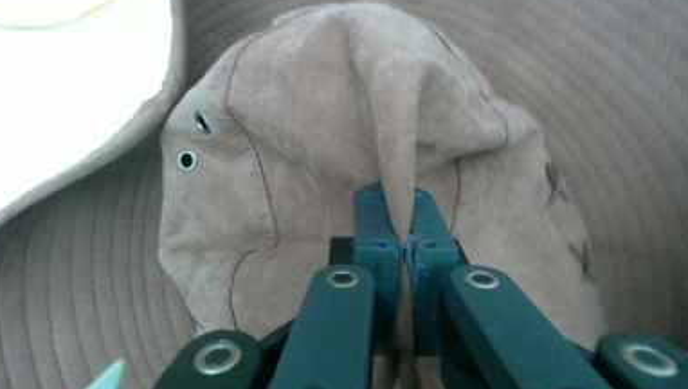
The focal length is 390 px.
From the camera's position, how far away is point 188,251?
159mm

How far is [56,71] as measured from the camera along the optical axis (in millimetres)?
230

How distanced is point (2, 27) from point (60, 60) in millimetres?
41

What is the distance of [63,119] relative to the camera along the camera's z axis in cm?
22.7

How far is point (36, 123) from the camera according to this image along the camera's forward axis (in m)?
0.227

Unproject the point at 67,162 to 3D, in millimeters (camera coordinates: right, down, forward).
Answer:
(-156, -18, 224)

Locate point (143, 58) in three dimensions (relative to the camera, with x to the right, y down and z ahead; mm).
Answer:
(-116, -79, 228)

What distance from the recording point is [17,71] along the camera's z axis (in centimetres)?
23.1

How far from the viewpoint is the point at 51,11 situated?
0.767ft

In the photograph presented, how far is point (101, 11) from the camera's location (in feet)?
0.763

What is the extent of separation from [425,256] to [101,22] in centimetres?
24.8

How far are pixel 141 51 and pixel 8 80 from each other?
0.079 meters

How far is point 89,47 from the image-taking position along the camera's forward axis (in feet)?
0.756

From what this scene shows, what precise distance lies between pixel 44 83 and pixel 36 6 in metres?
0.048

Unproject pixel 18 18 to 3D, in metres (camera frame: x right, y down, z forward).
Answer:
(-0.191, -0.104, 0.234)

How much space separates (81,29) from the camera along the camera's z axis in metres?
0.232

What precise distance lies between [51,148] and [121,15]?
0.087 meters
